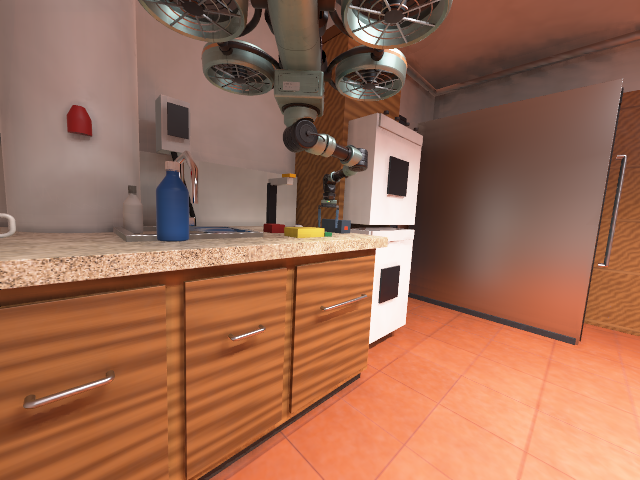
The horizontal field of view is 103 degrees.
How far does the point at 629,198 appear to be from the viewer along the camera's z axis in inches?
100.45

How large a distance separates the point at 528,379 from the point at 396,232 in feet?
4.385

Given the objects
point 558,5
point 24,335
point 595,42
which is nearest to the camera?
point 24,335

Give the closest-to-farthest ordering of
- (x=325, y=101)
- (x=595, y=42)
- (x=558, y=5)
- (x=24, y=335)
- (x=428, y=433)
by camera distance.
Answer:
(x=24, y=335)
(x=428, y=433)
(x=325, y=101)
(x=558, y=5)
(x=595, y=42)

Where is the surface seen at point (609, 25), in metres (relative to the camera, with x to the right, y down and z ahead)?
(2.801, -2.075, 2.476)

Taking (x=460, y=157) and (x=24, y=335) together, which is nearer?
(x=24, y=335)

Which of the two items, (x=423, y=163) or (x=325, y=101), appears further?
(x=423, y=163)

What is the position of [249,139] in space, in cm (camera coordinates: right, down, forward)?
(-53.0, -75.6, 192.6)

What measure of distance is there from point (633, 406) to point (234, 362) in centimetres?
235.1

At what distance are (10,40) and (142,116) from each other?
576 millimetres

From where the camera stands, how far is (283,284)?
1074mm

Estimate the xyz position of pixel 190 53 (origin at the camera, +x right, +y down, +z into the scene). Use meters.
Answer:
(-0.806, -1.161, 1.594)

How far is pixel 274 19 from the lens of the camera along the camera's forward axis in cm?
59.0

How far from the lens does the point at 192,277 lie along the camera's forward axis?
841 millimetres

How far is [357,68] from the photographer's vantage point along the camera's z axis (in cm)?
81.8

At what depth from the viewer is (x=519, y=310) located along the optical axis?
2579 millimetres

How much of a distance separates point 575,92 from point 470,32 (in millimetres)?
1176

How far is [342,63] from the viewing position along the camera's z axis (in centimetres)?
85.2

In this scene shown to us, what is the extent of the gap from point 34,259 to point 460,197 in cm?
329.6

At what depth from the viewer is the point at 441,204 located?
10.108 ft

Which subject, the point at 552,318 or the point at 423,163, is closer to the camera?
the point at 552,318

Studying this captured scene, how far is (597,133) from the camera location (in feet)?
7.057

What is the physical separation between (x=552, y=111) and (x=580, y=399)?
2351mm
